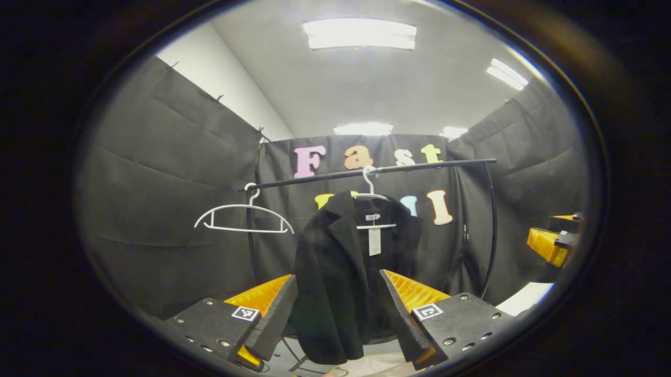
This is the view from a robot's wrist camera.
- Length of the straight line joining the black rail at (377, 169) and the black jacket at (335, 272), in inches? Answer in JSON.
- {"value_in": 14.4}
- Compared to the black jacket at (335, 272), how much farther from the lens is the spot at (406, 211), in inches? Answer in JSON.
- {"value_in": 6.0}
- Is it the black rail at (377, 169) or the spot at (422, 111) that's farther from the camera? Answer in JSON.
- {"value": "spot at (422, 111)"}
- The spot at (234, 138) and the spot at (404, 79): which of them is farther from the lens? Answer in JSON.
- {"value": "spot at (404, 79)"}
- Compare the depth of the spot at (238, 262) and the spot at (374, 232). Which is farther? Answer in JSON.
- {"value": "spot at (238, 262)"}
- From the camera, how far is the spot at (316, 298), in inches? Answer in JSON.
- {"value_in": 11.5}
